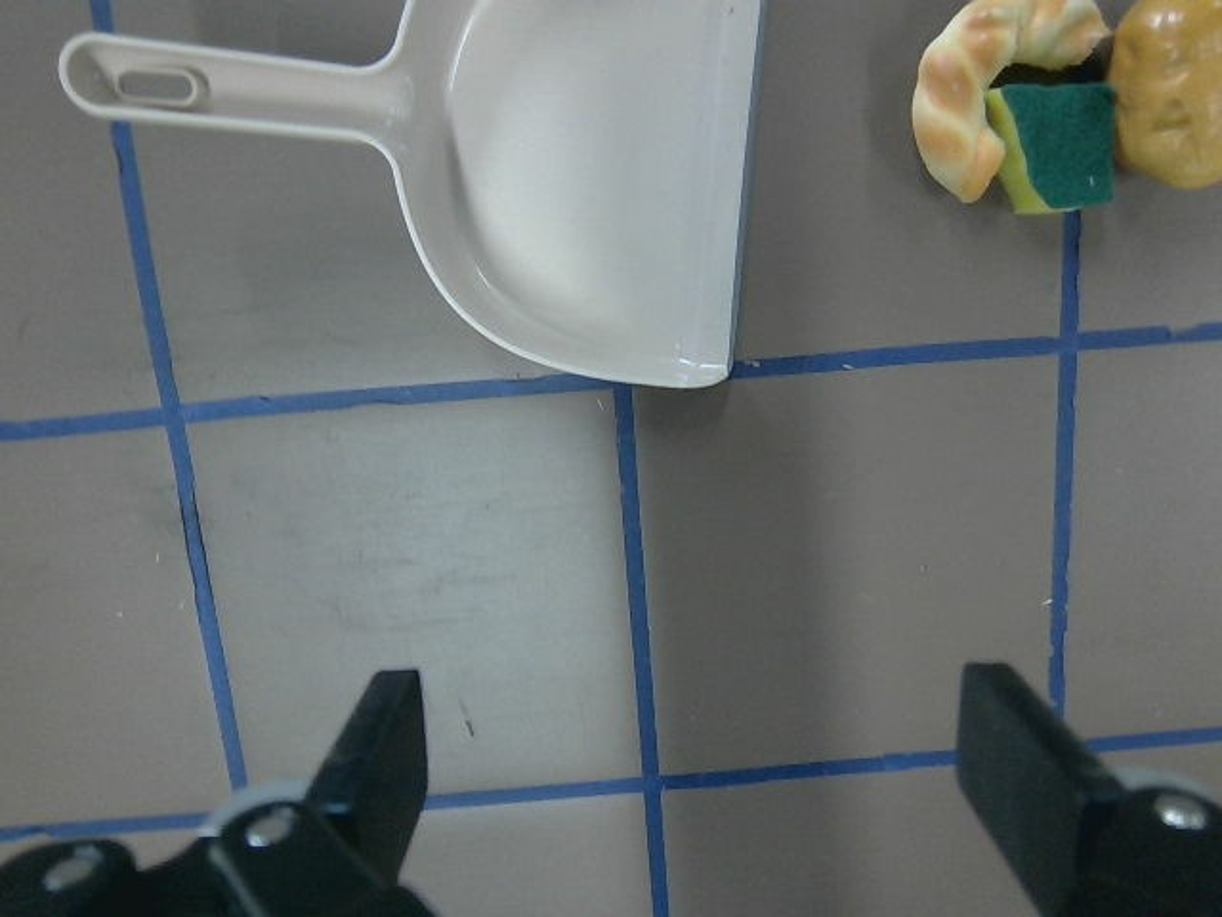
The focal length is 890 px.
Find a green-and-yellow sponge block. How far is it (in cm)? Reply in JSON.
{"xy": [1058, 128], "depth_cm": 42.7}
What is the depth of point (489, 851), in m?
0.53
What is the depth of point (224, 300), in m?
0.46
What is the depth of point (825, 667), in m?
0.51
